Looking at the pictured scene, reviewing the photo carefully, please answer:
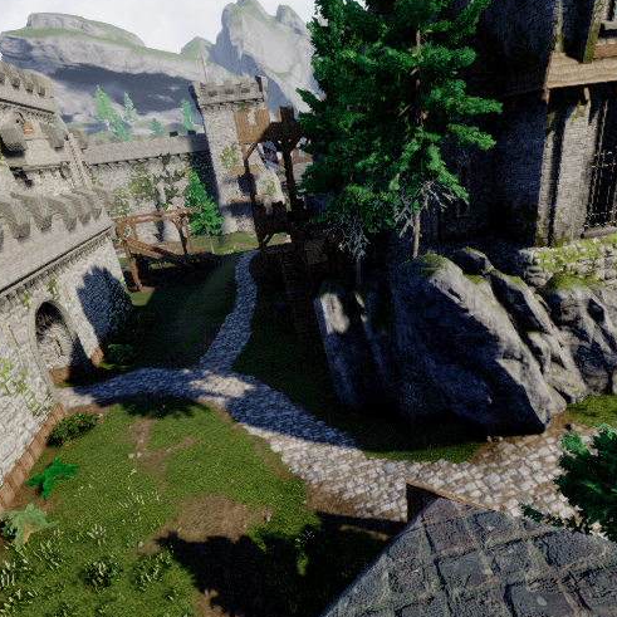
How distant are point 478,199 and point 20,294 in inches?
949

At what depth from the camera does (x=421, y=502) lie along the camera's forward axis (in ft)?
40.2

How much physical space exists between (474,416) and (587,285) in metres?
6.88

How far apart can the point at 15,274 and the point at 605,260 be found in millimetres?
28182

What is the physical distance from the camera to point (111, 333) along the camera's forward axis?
3431cm

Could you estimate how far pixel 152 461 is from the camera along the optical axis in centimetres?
1964

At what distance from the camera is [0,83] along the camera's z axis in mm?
39974

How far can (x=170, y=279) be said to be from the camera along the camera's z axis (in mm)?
49808

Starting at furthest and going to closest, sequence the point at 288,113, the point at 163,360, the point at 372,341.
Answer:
the point at 288,113
the point at 163,360
the point at 372,341

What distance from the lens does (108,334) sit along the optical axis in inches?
1320

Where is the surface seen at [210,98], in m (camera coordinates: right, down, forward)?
(-14.85, -32.12, 63.84)

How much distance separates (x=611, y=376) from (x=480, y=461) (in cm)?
586

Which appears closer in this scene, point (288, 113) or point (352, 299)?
point (352, 299)

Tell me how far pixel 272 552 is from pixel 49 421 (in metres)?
15.8

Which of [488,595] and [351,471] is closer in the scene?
[488,595]

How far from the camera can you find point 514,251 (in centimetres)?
1649

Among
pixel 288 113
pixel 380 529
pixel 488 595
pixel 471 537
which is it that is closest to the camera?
pixel 488 595

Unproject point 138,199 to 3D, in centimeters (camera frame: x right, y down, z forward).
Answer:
(-2847, -1834, 7016)

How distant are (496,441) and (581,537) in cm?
1527

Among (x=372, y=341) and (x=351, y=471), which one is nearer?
(x=351, y=471)

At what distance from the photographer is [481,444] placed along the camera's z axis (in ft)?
48.5

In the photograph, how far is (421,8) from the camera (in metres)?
10.9

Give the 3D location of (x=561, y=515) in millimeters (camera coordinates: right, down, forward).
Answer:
(7639, 6264, 11564)
